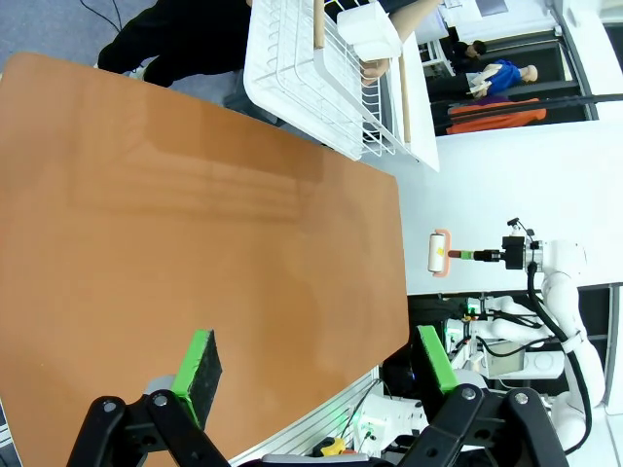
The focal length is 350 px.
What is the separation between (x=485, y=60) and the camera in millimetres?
2696

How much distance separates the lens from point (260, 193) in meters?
0.631

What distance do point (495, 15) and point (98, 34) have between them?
3.346 metres

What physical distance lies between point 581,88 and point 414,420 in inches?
115.66

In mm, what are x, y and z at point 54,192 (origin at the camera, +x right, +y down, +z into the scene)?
(-296, -54, 328)

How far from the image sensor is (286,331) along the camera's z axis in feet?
2.137

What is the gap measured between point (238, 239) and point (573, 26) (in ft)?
11.406

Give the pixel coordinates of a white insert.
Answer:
[369, 29]

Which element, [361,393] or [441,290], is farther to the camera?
[441,290]

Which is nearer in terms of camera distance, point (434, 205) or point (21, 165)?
point (21, 165)

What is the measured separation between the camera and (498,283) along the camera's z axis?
5.746ft

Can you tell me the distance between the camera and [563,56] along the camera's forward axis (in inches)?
91.11

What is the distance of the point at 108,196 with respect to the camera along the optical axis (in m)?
0.390

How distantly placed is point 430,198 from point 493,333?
0.968 meters

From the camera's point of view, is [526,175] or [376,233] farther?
[526,175]

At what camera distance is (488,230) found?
1.792 m

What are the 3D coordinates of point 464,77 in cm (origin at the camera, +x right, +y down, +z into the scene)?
(119.5, -125.6, 237.2)

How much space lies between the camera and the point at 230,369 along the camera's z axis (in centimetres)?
52.2
